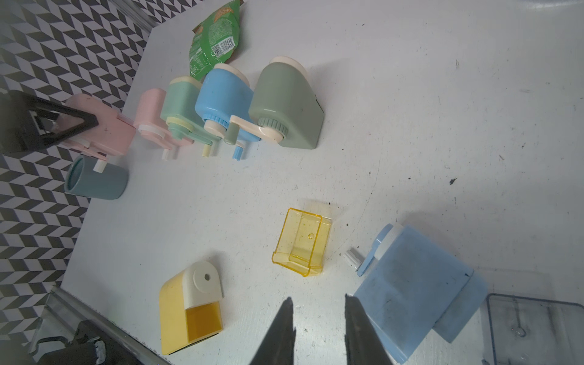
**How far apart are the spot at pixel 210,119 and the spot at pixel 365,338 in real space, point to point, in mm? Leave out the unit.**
270

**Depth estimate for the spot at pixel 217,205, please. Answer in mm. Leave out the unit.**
305

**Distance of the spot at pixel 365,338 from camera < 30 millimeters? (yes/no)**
No

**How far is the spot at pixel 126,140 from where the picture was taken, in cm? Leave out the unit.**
34.6

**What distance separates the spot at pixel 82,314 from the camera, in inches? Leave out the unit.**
15.2

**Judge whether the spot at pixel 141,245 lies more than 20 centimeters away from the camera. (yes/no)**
Yes

